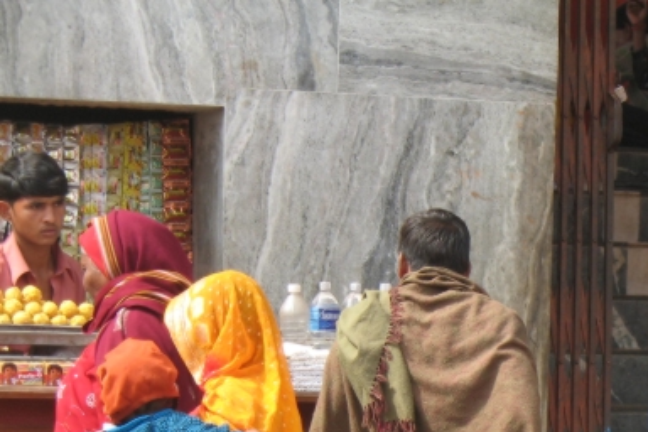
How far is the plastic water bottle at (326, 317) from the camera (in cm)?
1298.4
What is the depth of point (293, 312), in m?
13.02
